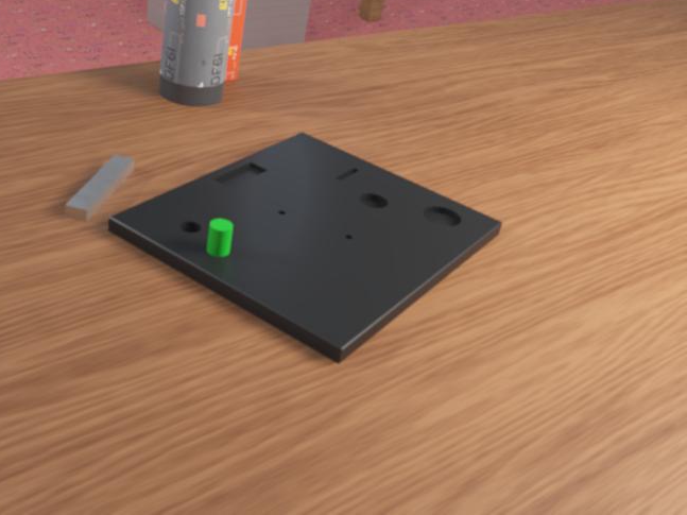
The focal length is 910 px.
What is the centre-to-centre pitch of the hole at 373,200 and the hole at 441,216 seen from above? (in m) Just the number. 0.04
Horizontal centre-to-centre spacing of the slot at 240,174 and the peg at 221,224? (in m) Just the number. 0.09
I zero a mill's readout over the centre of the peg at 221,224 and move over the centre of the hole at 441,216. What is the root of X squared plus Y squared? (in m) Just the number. 0.14
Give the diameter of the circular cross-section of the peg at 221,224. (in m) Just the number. 0.01
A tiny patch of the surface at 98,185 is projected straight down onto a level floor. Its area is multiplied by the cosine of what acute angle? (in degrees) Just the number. 0
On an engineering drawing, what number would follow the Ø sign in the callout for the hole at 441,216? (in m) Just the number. 0.02
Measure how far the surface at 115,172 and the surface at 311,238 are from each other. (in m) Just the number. 0.12
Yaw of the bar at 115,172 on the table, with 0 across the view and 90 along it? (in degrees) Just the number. 80
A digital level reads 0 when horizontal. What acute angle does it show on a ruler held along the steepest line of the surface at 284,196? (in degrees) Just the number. 0
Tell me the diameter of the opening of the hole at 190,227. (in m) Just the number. 0.01
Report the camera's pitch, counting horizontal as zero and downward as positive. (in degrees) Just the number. 32
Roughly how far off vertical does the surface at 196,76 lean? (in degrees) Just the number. 0
